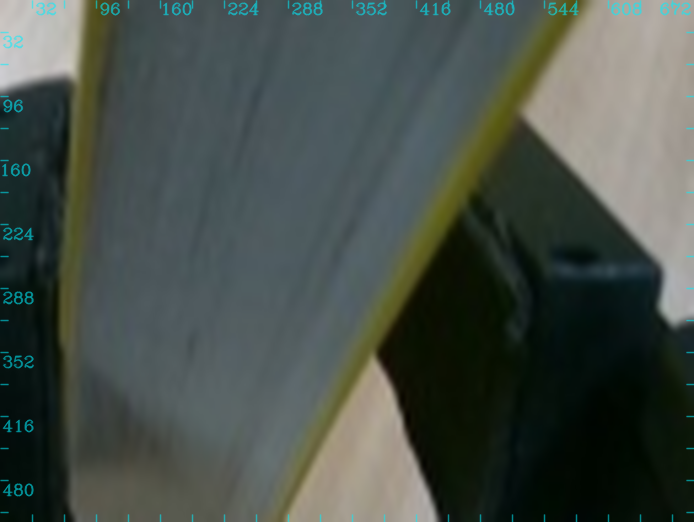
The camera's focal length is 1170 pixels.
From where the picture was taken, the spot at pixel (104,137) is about 2.5 inches away.
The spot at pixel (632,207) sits 7.6 inches from the camera.
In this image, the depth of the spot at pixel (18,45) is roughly 7.9 inches.
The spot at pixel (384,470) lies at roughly 6.4 inches from the camera.
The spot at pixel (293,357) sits 2.9 inches from the camera.
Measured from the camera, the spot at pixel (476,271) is 3.4 inches away.
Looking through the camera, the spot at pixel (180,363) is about 3.1 inches away.
